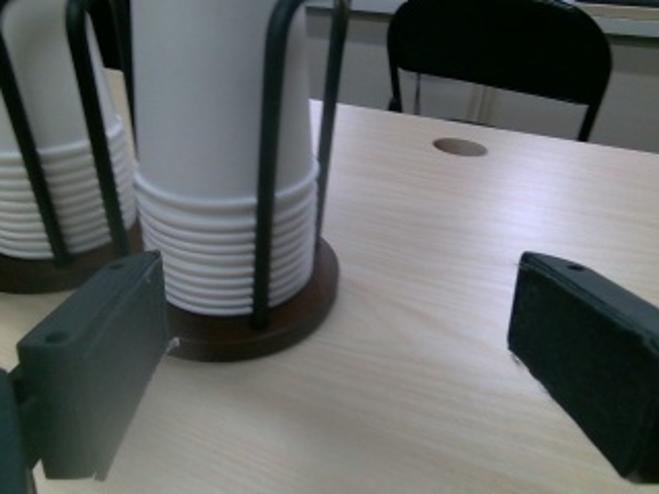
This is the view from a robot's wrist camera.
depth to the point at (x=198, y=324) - 17.7 cm
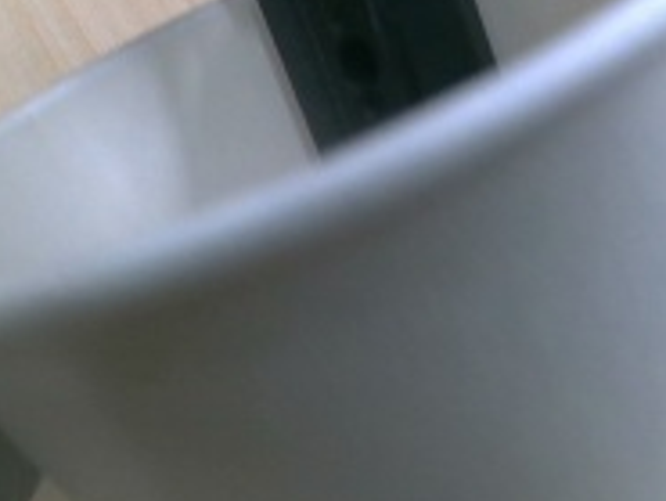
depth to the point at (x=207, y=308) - 4.3 cm
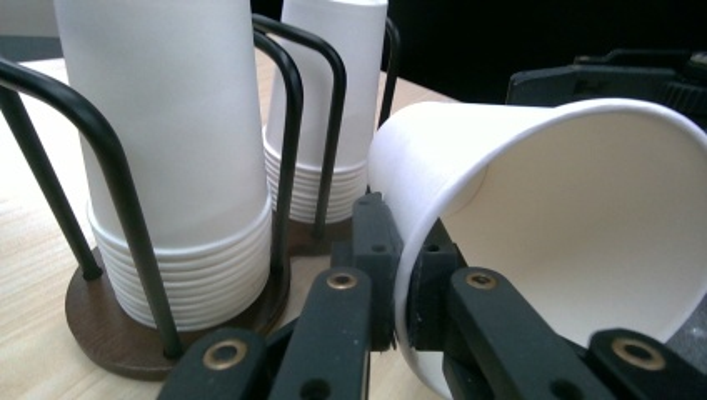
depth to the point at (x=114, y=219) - 13.1 cm
